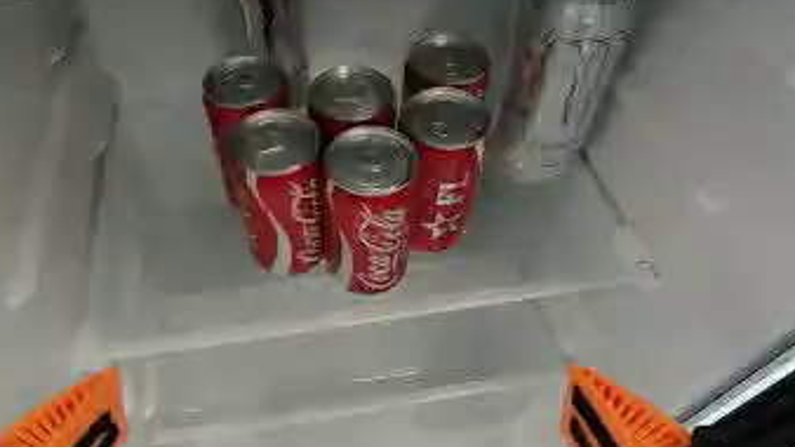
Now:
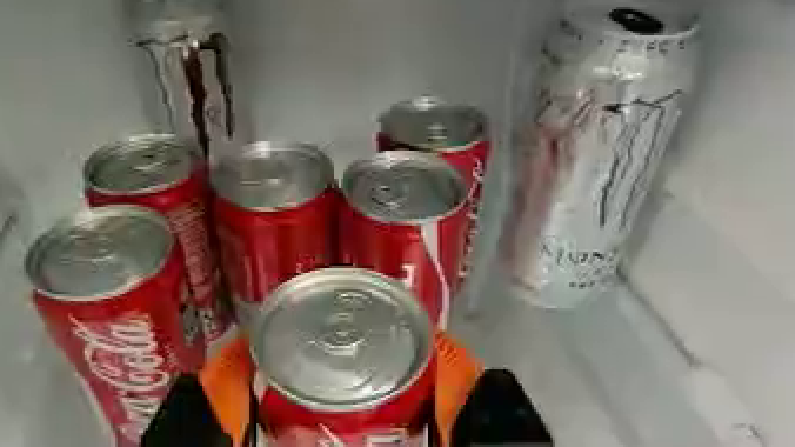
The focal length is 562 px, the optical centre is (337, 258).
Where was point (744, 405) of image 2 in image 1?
[647, 249]
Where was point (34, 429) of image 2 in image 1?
[146, 266]
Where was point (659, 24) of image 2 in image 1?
out of view
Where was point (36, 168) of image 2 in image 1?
[131, 65]
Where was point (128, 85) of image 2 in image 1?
out of view
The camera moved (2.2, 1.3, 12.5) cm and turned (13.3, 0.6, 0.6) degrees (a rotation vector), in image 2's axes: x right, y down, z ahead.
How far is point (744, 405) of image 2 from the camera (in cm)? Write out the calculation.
Same point in image 1: (647, 249)
Lens distortion: small
Corrected for the turn = (647, 249) rotated by (-13.3, -0.6, -0.6) degrees = (647, 378)
Disparity in x = 647 − 744 = -97 px
Pixels from centre = 647 − 337 = 310 px
Depth = (focal length × move right − pixels from centre × move ahead) / disparity = (562 × 2.2 − 310 × 12.5) / (-97) = (1236.4 − 3875) / (-97) = -2638.6 / (-97) = 27.2 cm
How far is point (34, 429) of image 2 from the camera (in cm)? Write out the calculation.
Same point in image 1: (146, 266)
Lens distortion: small
Corrected for the turn = (146, 266) rotated by (-13.3, -0.6, -0.6) degrees = (134, 402)
Disparity in x = 134 − 34 = 100 px
Pixels from centre = 134 − 337 = -203 px
Depth = (focal length × move right − pixels from centre × move ahead) / disparity = (562 × 2.2 − (-203) × 12.5) / 100 = (1236.4 − (-2537.5)) / 100 = 3773.9 / 100 = 37.7 cm
